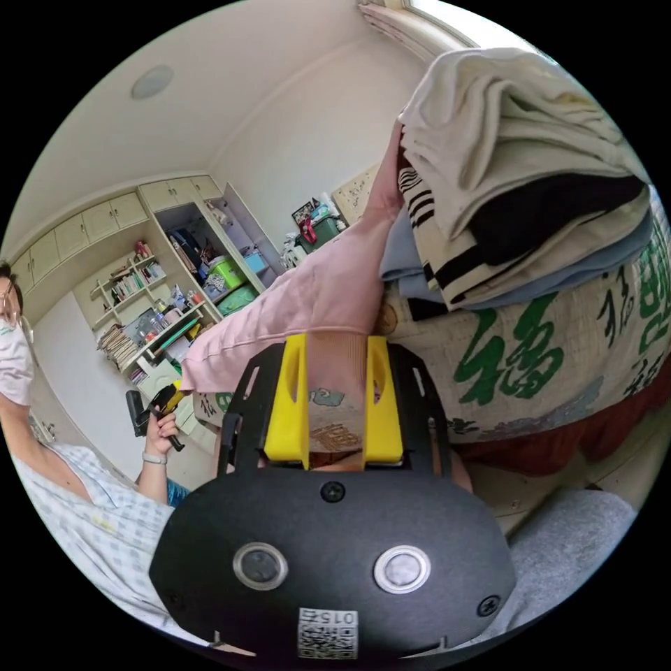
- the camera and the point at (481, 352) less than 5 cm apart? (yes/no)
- no
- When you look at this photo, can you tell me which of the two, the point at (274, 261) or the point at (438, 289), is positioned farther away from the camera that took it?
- the point at (274, 261)
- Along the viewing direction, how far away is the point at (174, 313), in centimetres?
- 155 cm
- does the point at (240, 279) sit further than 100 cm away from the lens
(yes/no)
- yes
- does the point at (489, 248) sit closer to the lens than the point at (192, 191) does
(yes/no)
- yes
